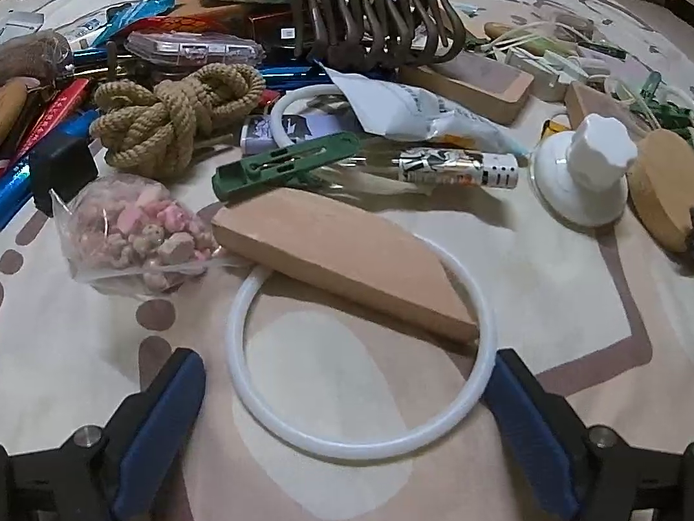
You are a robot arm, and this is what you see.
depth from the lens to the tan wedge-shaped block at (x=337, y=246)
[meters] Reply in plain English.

The tan wedge-shaped block at (x=337, y=246) appears at a camera distance of 0.120 meters.

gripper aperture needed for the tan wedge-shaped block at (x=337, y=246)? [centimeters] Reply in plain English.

To grasp the tan wedge-shaped block at (x=337, y=246), the gripper must open about 2.8 centimeters.

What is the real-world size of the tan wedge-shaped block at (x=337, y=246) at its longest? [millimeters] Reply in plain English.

The span of the tan wedge-shaped block at (x=337, y=246) along its longest direction is 76 millimeters.

